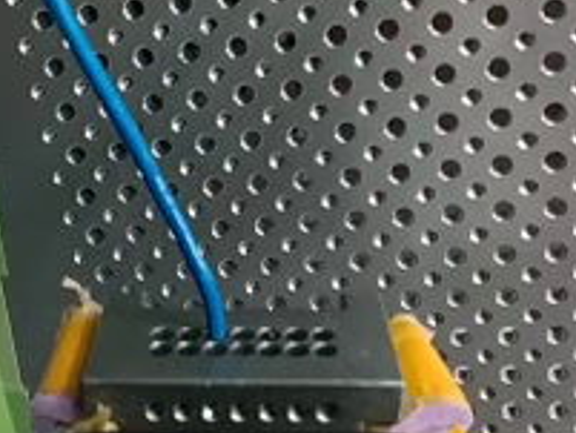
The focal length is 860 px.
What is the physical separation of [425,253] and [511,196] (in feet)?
0.142

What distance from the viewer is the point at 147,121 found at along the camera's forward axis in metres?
0.366

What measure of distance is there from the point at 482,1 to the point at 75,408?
26.3cm

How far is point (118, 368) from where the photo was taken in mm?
110

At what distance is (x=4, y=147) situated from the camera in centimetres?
38.1

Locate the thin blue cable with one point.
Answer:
[110,104]

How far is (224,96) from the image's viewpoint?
357 mm

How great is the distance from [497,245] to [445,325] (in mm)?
45

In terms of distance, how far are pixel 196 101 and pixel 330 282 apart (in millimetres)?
100

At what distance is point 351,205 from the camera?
371mm

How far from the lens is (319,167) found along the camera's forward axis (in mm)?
365

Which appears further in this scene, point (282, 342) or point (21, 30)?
point (21, 30)

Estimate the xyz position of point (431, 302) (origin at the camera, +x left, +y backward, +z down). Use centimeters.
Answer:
(-6.3, -38.6, 3.8)

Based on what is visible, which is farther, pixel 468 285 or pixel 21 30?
pixel 468 285

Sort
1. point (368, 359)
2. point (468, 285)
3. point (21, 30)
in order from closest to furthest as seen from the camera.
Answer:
point (368, 359) < point (21, 30) < point (468, 285)

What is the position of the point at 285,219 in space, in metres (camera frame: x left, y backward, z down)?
(0.001, -0.377, 0.001)

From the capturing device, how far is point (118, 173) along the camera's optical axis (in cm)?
37.9

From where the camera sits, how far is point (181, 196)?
37.9cm
